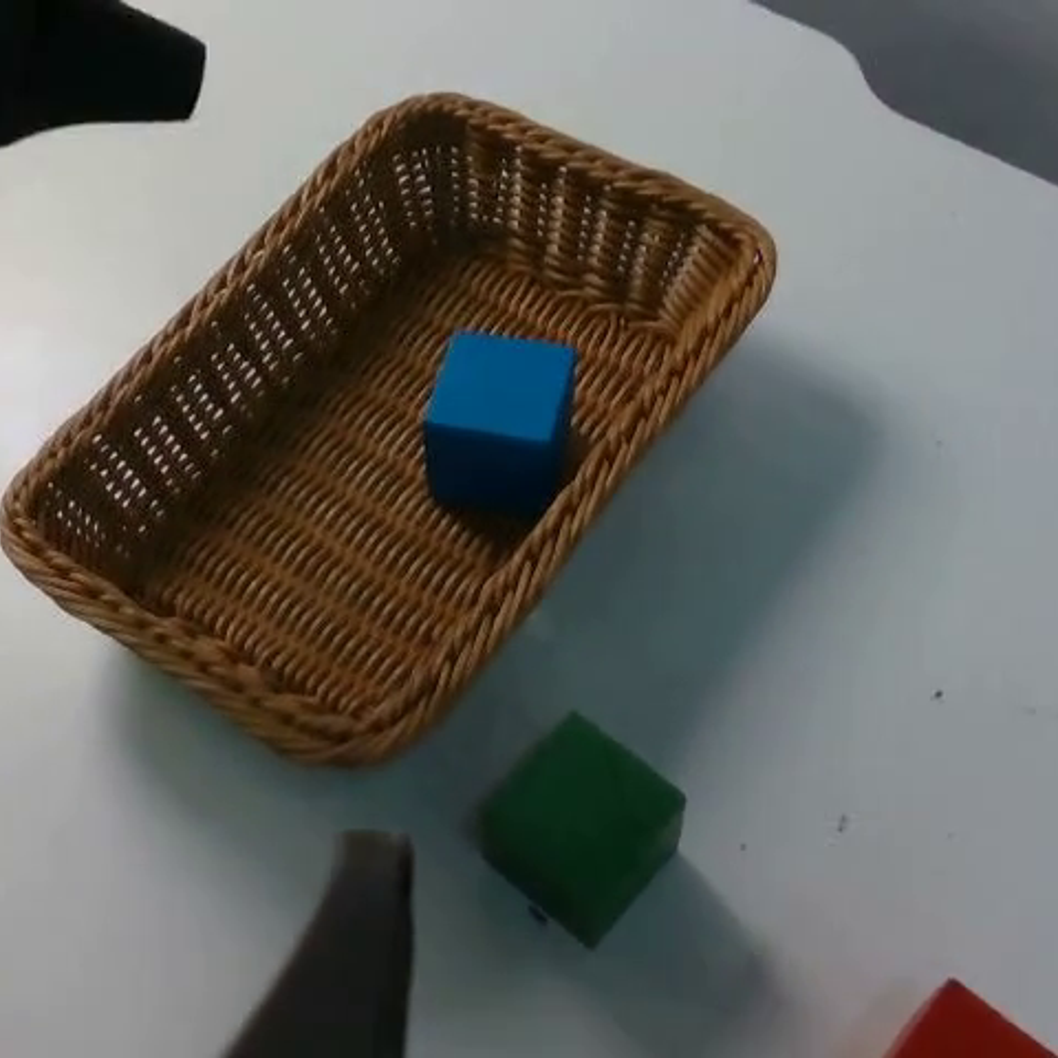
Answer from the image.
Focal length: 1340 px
Find the true width of the blue cube @ (499, 419). I need it in mm.
about 54 millimeters
Depth-wise, which is further back, the blue cube @ (499, 419) or the green cube @ (583, 821)?
the blue cube
In three-dimensional space, how far apart are the blue cube @ (499, 419) and the basket @ (278, 717), in mm?
about 147 millimeters
What's the range from the camera to the basket @ (278, 717), in mm?
about 454 millimeters
